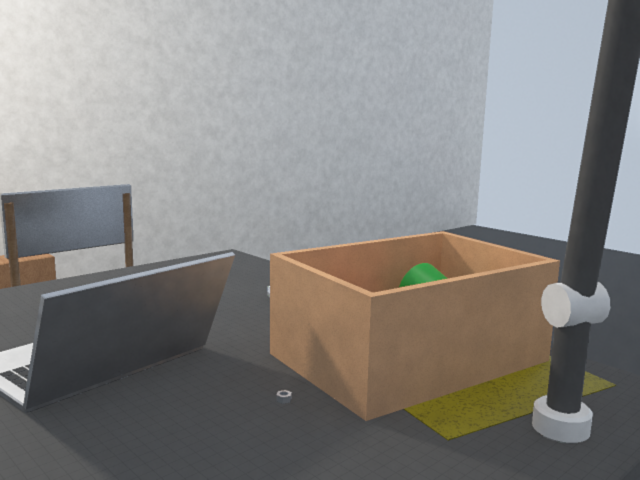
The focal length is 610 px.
Find the real distance, not the image one, between the laptop at (113, 331) and pixel (118, 346).
Options: 0.036 m | 0.059 m | 0.095 m
0.036 m
What's the camera's distance to the laptop at (113, 331)?
Options: 0.842 m | 0.178 m | 0.387 m | 0.082 m
0.842 m
Is pixel (118, 346) more in the foreground than pixel (415, 51)?
Options: No | Yes
Yes
From this vantage point, how far off is pixel (86, 331)?
Options: 0.555 m | 1.681 m | 0.803 m | 1.162 m
0.803 m
Tell me the distance from the camera to pixel (110, 85).
Options: 1.305 m | 0.804 m | 2.120 m | 3.443 m
3.443 m
Along the viewing direction, how far away is pixel (436, 199)?
Options: 10.120 m | 5.646 m | 18.141 m | 32.520 m
5.646 m
What is the direct line distance between pixel (436, 199) and pixel (415, 51)?
Options: 1.968 m | 0.625 m | 0.916 m | 1.342 m
1.342 m
